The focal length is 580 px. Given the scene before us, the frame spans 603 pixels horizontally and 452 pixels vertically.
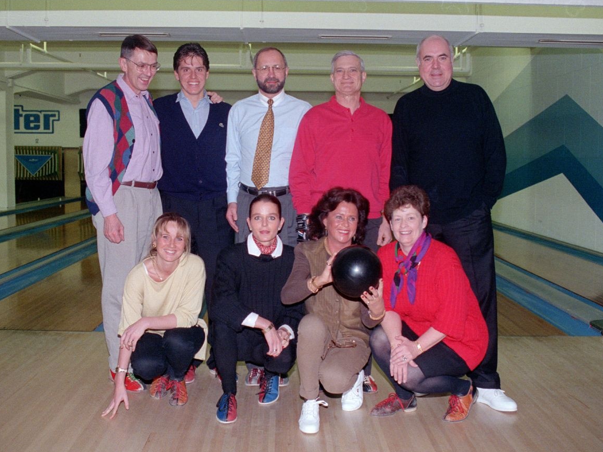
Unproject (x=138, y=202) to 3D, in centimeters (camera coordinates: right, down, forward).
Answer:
(-69, -10, 244)

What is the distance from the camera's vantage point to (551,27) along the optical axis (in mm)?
3853

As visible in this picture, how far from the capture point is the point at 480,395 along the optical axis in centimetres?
233

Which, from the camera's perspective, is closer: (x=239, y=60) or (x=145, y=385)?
(x=145, y=385)

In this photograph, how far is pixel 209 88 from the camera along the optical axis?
1019cm

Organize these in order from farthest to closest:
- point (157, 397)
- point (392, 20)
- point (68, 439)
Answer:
point (392, 20), point (157, 397), point (68, 439)

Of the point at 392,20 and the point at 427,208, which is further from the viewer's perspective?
the point at 392,20

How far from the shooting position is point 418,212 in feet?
6.90

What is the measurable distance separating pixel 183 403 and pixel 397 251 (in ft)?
3.33

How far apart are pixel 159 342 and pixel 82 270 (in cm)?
298

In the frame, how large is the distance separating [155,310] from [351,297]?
805 millimetres

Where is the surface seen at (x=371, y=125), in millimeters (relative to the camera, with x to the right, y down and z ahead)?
(289, -418, 2427)

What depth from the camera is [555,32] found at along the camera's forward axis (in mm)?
3890

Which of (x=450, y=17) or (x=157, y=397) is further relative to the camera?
(x=450, y=17)

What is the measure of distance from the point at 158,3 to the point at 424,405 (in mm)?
3011

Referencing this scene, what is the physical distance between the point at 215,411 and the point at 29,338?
1.38 metres

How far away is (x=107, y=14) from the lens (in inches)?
154

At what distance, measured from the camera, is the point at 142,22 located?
3882 mm

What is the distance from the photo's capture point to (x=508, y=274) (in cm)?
499

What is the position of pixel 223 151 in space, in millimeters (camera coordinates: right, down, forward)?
(-353, -336, 2637)

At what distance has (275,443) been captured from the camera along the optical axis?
1.94 metres

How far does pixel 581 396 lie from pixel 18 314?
3.06 m

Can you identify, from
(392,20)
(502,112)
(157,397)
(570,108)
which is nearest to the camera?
(157,397)
